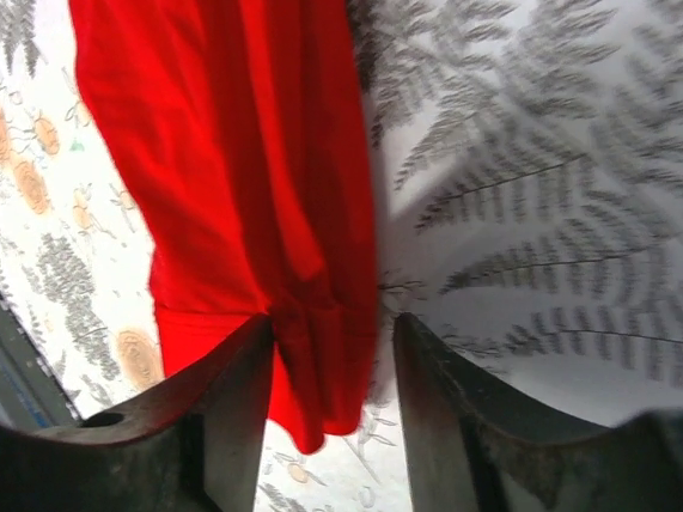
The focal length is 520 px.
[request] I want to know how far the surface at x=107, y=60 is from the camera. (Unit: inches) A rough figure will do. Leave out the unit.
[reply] 6
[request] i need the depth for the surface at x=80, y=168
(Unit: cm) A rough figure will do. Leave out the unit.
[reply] 23
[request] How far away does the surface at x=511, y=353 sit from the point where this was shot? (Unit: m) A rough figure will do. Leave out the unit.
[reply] 0.14
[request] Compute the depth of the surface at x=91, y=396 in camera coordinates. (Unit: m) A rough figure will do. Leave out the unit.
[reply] 0.30
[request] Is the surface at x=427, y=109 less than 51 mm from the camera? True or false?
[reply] False
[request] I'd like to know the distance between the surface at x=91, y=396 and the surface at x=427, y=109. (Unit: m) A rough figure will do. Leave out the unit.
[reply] 0.27
